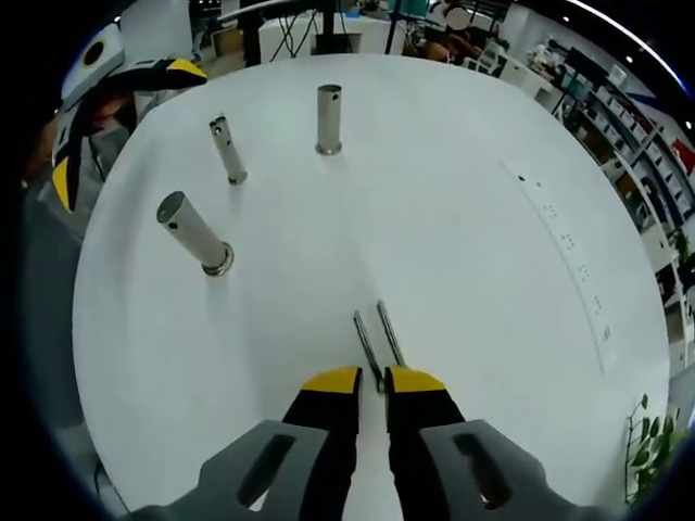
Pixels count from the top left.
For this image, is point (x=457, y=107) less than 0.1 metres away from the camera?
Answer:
no
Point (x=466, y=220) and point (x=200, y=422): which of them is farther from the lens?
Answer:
point (x=466, y=220)
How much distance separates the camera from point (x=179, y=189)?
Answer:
approximately 0.163 metres
